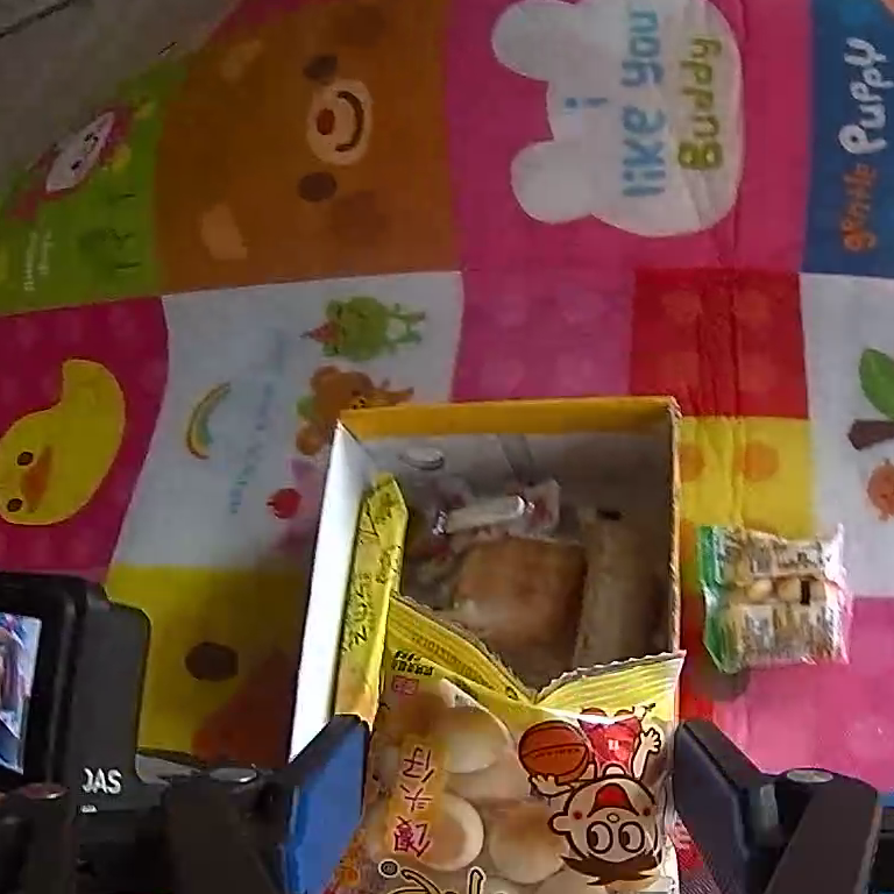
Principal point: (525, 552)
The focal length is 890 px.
Assuming the axes x right, y down, z forward, what is the location of the small green-edged snack pack in meters relative to the camera? (0.124, 0.031, 0.405)
